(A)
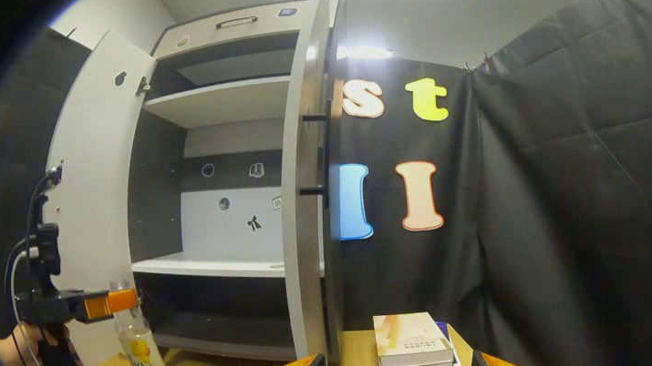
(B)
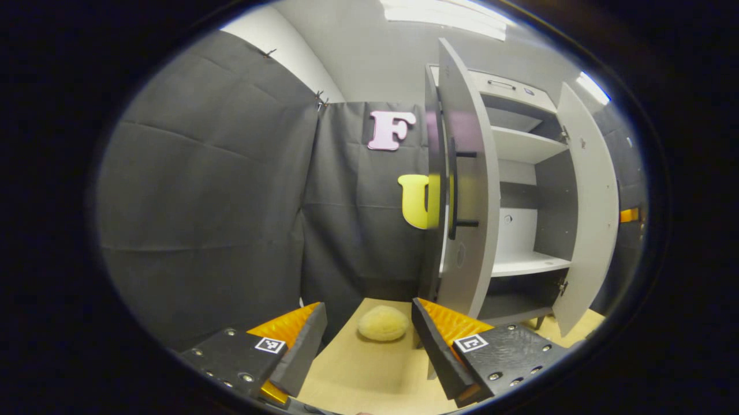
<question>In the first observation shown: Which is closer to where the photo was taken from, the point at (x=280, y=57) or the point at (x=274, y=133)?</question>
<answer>the point at (x=280, y=57)</answer>
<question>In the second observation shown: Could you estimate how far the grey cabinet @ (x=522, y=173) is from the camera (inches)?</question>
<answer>23.6 inches</answer>
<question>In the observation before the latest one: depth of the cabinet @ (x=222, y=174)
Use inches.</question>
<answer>35.8 inches</answer>
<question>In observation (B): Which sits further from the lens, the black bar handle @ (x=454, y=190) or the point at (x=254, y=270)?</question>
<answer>the point at (x=254, y=270)</answer>
